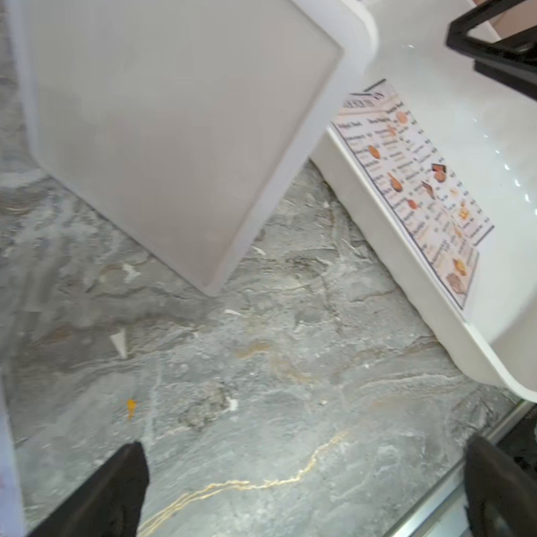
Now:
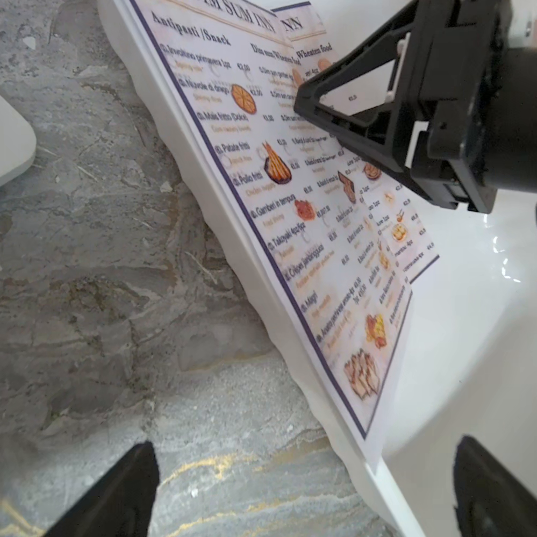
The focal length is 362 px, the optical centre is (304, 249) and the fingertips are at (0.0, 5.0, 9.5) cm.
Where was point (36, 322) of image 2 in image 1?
[282, 279]
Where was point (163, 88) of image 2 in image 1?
[349, 158]
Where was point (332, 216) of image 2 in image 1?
[425, 207]
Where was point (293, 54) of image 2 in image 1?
[385, 114]
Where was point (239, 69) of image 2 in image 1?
[368, 136]
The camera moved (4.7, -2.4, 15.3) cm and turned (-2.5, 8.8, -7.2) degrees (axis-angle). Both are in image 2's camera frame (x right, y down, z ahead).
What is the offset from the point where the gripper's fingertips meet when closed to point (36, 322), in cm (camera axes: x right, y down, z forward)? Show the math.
Match in image 1: (282, 279)
Lens distortion: small
Without the rotation = (282, 279) rotated by (2.5, -8.8, 7.2) degrees = (223, 257)
Disparity in x = 223 - 36 = 187 px
Pixels from centre = 223 - 304 = -81 px
Depth = (focal length · move right - pixels from centre · move ahead) / disparity = (362 · 4.7 - (-81) · 15.3) / 187 = (1701.4 - (-1239.3)) / 187 = 2940.7 / 187 = 15.7 cm
Right of the camera ≈ -11.6 cm
Down from the camera ≈ 3.0 cm
Offset = (right, down, depth) - fingertips = (-11.6, 3.0, 15.7) - (0.0, 5.0, 9.5) = (-11.6, -2.0, 6.2) cm
Would closing now pinch that exact spot? no
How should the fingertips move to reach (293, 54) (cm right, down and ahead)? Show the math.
Match in image 1: (385, 114)
Lens distortion: small, but non-square pixels can throw off triangulation
Depth ≈ 23.3 cm
Right of the camera ≈ -0.7 cm
Down from the camera ≈ -11.8 cm
Offset = (right, down, depth) - fingertips = (-0.7, -11.8, 23.3) - (0.0, 5.0, 9.5) = (-0.7, -16.8, 13.8) cm
Would closing now pinch that exact spot? no
